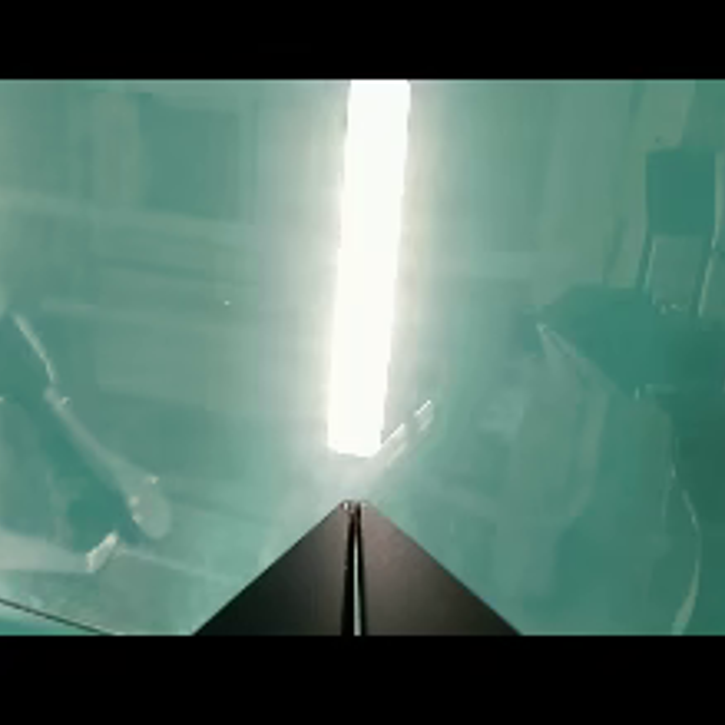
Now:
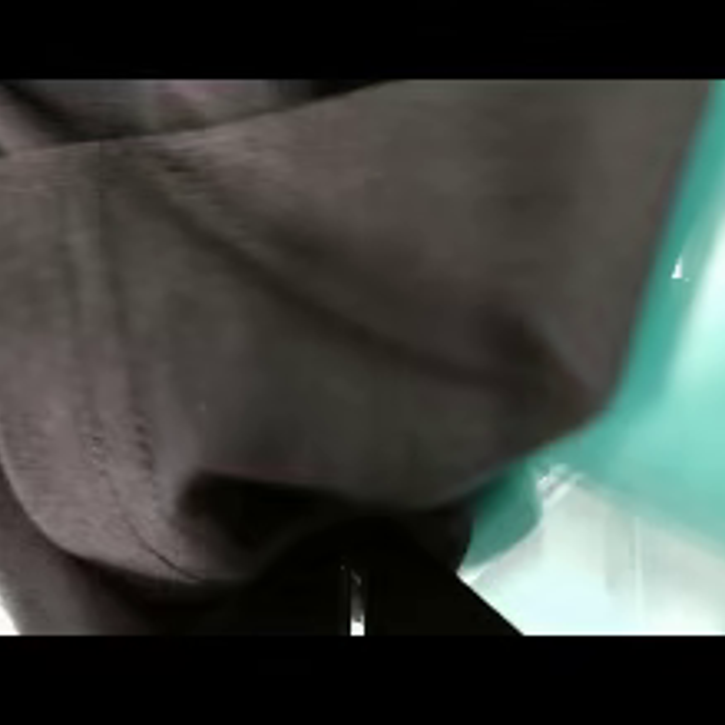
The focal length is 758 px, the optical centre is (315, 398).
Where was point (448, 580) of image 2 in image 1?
on the gripper
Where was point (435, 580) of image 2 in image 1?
on the gripper
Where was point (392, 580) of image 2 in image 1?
on the gripper
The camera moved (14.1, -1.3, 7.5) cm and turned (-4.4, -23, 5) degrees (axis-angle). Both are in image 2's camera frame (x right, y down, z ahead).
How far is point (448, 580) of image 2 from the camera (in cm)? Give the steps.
Same point in image 1: it moves with the camera, so can't triangulate
Depth by eye ≈ 12.0 cm
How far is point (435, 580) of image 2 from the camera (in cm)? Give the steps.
Same point in image 1: it moves with the camera, so can't triangulate
Depth by eye ≈ 12.0 cm
